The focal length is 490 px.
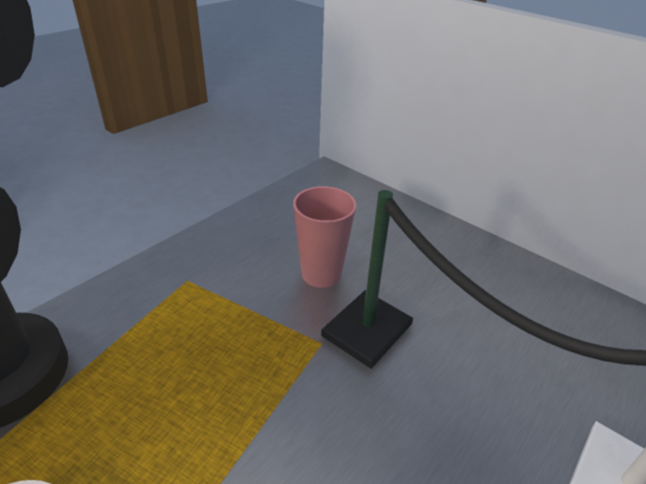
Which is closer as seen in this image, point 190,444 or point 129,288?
point 190,444

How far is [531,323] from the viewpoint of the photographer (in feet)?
1.38

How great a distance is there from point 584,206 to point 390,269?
26.5 cm

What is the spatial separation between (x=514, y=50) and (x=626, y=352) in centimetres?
39.1

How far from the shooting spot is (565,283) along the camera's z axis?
25.91 inches

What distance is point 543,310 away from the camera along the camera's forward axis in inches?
24.29

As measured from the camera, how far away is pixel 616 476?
17.25 inches

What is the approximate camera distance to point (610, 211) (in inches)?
23.89

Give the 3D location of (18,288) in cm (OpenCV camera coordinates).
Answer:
(-116.3, 17.5, 191.8)

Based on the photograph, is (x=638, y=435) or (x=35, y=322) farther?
(x=35, y=322)

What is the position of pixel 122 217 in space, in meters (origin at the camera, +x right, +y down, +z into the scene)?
(-0.921, -0.114, 2.290)

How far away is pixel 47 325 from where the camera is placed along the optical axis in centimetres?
52.9

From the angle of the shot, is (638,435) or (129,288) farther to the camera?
(129,288)

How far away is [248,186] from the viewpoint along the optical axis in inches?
99.78

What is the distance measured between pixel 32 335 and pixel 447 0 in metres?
0.62

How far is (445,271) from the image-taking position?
17.72 inches

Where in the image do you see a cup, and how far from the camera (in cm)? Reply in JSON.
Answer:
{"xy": [323, 236], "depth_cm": 57.2}

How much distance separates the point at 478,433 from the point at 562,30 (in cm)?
45.4
